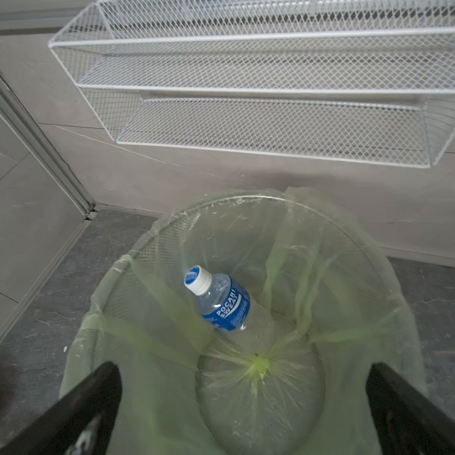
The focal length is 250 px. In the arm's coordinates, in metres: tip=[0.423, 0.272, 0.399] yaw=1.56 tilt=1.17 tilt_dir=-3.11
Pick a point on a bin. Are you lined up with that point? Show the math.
Bin: pixel (362, 244)
Spot straight below the gripper: (271, 439)
Gap right in the image ≈ 0.098 m
Gap up in the image ≈ 0.123 m
Image right, in the arm's axes = (cos(yaw), sin(yaw)) = (cos(1.56), sin(1.56)) = (0.011, 1.000)
Image up, in the arm's axes = (-sin(yaw), cos(yaw)) = (-1.000, 0.011)
Move = gap right × image right + gap up × image up = 0.098 × (0.011, 1.000) + 0.123 × (-1.000, 0.011) = (-0.122, 0.099) m
New position = tip + move = (0.423, 0.272) + (-0.122, 0.099) = (0.301, 0.371) m
Length of the move = √((-0.122)² + 0.099²) = 0.157 m
Lined up (within 0.02 m)? 0.157 ≥ 0.02, so no
